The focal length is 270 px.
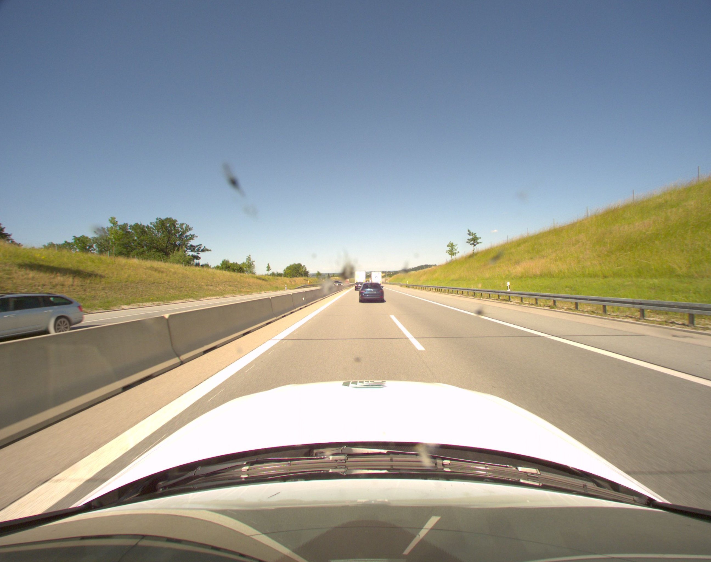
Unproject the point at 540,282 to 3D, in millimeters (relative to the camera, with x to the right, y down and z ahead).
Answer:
(12338, 230, 18243)

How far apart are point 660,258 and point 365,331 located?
14.6 metres

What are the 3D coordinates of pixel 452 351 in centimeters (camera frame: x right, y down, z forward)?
(198, 153, 570)

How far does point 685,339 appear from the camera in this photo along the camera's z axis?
6.54 metres

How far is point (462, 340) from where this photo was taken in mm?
6755

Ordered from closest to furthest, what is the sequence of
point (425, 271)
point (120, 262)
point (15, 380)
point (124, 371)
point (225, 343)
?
point (15, 380) → point (124, 371) → point (225, 343) → point (120, 262) → point (425, 271)

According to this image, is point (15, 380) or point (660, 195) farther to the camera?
point (660, 195)

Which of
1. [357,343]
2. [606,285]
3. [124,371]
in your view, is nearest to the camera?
[124,371]

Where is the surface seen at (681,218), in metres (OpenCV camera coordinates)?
(18.83, -3.51, 15.59)

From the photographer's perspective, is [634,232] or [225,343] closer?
[225,343]

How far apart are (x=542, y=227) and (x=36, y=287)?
4838cm

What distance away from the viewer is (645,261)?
12682 mm

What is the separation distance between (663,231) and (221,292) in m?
42.6

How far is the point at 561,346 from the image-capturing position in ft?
19.6

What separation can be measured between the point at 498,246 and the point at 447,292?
18.1 metres

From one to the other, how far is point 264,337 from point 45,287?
22099 mm

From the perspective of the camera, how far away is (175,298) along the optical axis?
26.7 metres

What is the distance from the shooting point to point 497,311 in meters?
12.7

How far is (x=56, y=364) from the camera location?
3339 mm

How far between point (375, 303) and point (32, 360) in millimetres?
15583

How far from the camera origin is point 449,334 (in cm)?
744

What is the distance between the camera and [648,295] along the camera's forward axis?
10.6m

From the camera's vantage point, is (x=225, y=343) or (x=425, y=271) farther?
(x=425, y=271)
